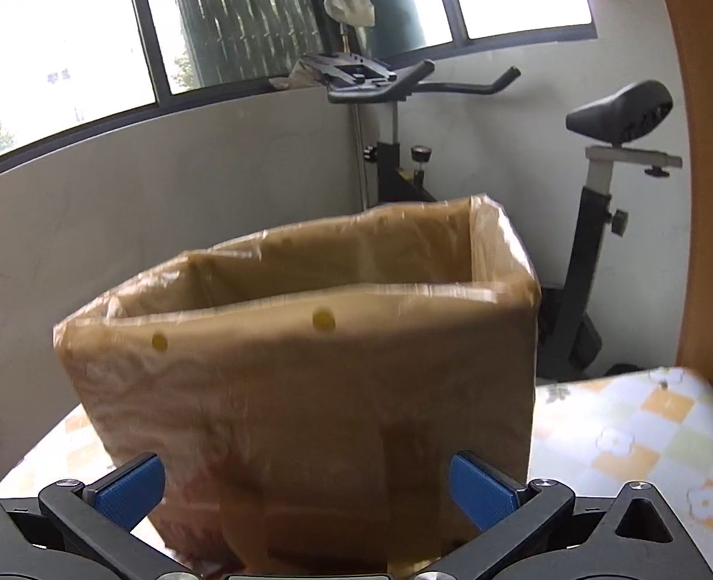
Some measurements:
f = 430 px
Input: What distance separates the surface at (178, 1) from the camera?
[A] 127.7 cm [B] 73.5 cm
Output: A
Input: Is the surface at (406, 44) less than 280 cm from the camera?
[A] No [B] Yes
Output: B
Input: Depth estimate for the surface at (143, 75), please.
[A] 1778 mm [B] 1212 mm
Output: B
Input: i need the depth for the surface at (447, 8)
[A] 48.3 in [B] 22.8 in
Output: A
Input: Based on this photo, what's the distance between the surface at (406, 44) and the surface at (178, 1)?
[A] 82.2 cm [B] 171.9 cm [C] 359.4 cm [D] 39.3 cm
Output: A
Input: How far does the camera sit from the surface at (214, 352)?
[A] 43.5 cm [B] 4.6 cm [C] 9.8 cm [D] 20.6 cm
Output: D
